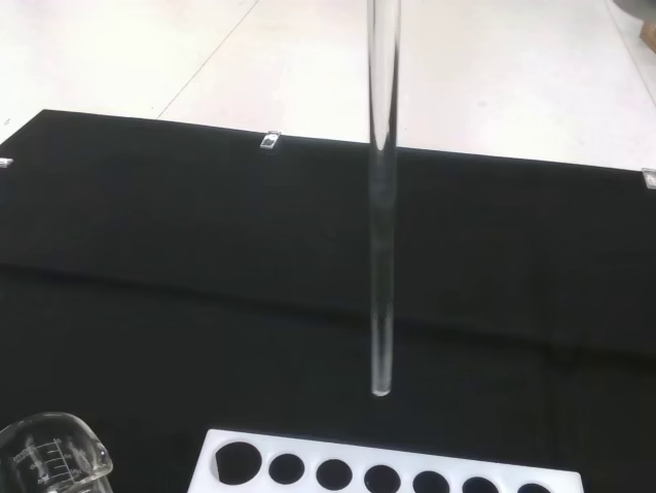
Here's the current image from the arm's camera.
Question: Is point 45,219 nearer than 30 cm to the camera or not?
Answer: No.

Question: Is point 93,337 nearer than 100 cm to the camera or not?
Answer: Yes.

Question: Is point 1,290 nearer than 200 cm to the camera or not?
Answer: Yes.

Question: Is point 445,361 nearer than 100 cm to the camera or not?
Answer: Yes.

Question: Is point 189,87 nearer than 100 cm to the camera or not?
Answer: No.

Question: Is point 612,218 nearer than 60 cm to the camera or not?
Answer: No.

